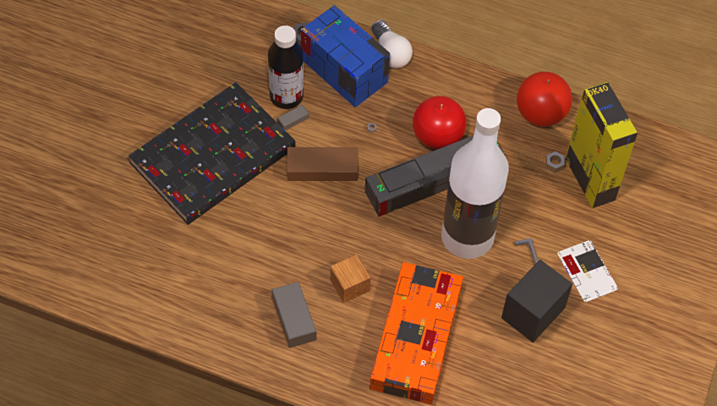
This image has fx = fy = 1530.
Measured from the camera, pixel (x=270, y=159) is two hundred twenty-three centimetres away.
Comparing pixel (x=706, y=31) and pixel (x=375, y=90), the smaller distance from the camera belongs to pixel (x=375, y=90).
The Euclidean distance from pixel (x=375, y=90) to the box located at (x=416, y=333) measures forty-two centimetres.
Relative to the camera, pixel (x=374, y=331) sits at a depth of two hundred eleven centimetres.
